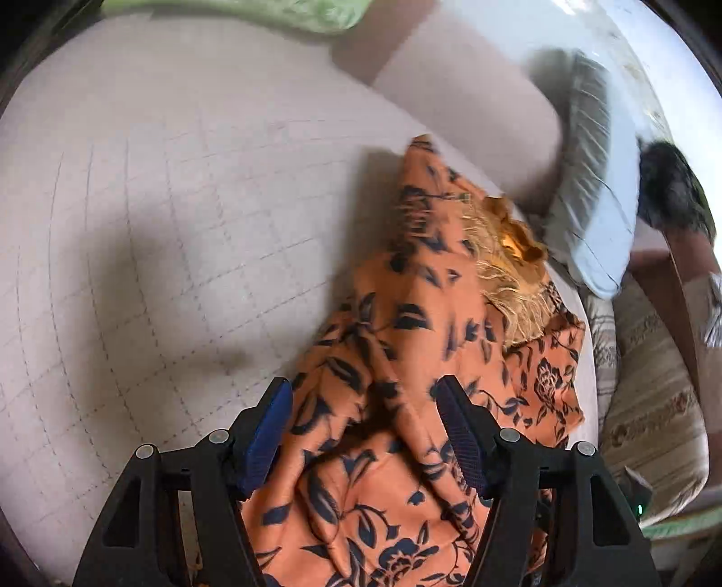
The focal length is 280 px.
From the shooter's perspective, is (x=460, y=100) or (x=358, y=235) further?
(x=460, y=100)

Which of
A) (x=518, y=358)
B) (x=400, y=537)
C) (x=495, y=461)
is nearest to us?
(x=495, y=461)

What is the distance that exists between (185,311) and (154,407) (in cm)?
7.0

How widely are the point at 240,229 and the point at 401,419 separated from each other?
0.602 feet

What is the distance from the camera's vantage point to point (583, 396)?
47.8 centimetres

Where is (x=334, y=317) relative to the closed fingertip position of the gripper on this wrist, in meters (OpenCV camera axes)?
(-0.024, -0.026, 0.091)

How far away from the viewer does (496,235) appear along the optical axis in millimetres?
375

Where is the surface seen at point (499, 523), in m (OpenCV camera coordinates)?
(0.029, 0.047, 0.041)

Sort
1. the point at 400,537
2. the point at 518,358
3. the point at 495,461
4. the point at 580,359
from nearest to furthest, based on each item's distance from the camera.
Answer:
1. the point at 495,461
2. the point at 400,537
3. the point at 518,358
4. the point at 580,359

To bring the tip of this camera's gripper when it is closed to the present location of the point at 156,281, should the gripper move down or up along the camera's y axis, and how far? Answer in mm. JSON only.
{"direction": "up", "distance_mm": 52}

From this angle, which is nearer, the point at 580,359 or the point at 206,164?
the point at 206,164

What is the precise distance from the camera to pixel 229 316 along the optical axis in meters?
0.18

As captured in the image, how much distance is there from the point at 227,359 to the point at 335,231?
0.480ft

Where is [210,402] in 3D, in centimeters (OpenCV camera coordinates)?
(-10.2, 6.3, 15.7)

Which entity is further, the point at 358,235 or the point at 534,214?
the point at 534,214

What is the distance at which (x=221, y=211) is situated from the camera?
0.20 m

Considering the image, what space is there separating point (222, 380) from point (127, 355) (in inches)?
2.85

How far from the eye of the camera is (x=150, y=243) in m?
0.16

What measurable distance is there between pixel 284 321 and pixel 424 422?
122mm

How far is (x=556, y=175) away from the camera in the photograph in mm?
447

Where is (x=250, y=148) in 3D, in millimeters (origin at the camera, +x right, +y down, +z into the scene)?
(-111, -153, 224)

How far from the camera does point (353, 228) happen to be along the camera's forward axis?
262 mm

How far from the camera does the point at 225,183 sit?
204 millimetres

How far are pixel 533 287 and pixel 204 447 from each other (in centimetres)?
47.4

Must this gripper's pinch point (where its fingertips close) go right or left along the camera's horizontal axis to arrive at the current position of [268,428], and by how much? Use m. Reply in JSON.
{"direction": "left", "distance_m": 0.032}

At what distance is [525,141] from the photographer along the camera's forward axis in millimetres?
406

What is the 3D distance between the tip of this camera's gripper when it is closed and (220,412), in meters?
0.10
